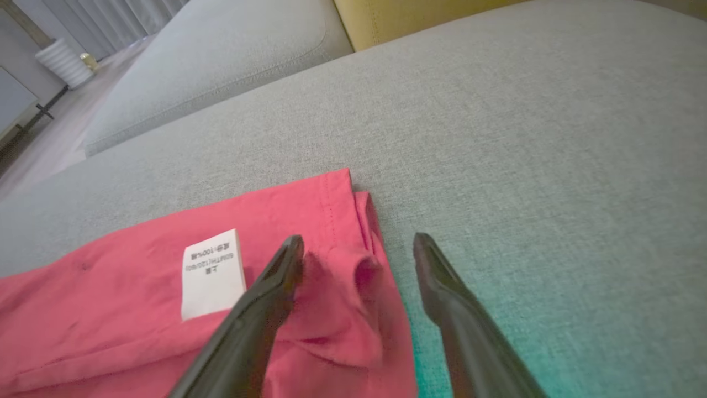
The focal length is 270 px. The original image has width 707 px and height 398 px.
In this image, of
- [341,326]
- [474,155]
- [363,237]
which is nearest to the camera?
[341,326]

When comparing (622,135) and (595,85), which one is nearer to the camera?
(622,135)

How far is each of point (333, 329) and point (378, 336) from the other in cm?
1.7

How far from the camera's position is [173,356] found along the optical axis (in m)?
0.116

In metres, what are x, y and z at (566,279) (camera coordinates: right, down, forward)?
(0.086, 0.024, 0.108)

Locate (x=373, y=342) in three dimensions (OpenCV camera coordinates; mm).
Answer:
(7, 45, 99)

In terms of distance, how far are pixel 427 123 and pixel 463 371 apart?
0.154 metres

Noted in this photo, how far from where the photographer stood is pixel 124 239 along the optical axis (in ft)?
0.539

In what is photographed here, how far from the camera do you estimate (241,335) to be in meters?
0.069

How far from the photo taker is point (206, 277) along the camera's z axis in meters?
0.114

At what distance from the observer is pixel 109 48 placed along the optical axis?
2.904m

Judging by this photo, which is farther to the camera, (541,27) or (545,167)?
(541,27)

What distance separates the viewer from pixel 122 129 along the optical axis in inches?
18.72

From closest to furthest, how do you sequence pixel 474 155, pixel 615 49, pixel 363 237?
pixel 363 237
pixel 474 155
pixel 615 49

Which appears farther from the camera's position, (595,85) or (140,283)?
(595,85)

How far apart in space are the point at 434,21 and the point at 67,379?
0.497 meters

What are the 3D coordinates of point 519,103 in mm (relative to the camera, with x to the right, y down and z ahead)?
(105, -74, 169)

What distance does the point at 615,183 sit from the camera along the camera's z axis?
12.4 centimetres

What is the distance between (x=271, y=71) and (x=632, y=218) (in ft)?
1.582

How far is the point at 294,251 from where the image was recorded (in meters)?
0.100

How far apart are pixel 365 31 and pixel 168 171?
34.8cm

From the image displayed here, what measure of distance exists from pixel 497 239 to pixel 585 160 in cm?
6.6

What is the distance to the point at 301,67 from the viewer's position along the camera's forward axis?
0.441m
